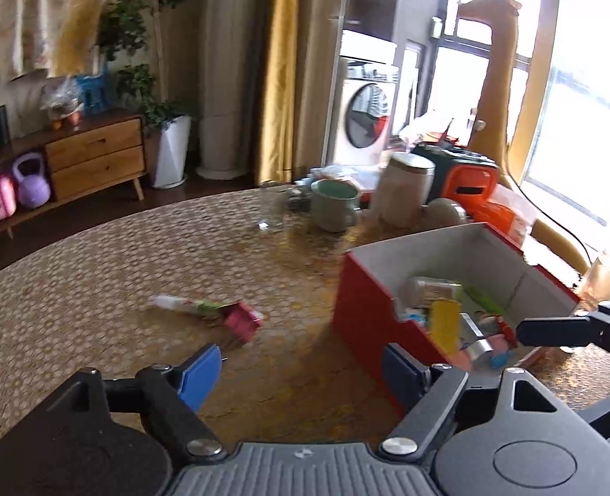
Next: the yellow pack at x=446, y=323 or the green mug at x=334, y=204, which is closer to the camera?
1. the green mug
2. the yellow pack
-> 2
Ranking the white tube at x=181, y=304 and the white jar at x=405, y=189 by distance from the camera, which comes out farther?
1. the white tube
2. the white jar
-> 2
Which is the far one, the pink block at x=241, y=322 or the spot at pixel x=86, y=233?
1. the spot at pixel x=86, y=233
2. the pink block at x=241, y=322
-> 1
